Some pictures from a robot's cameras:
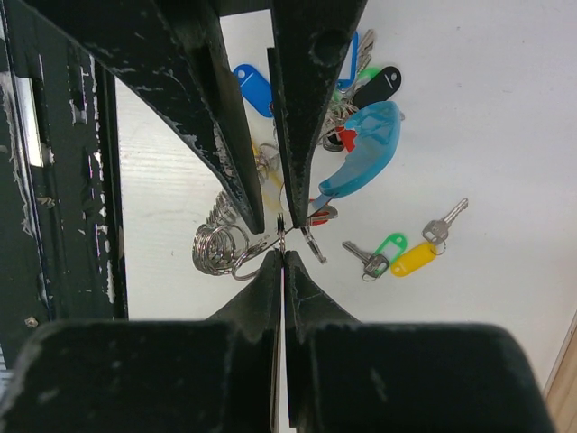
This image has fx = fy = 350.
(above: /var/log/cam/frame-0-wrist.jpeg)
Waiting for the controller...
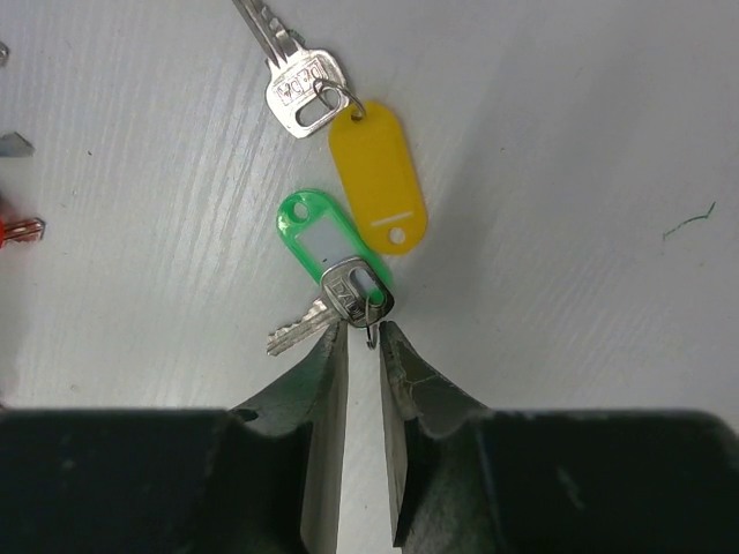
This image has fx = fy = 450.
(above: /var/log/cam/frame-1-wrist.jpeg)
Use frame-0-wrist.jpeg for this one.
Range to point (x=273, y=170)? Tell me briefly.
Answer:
Roughly 30.0 centimetres.
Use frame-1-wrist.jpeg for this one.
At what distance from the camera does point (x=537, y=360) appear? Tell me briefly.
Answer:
Close to 15.9 centimetres.
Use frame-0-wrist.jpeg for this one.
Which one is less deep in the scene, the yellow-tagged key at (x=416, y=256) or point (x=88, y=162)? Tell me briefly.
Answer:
Closer: point (x=88, y=162)
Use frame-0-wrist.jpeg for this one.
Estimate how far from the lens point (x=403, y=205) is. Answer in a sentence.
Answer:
I'd say 32.8 centimetres.
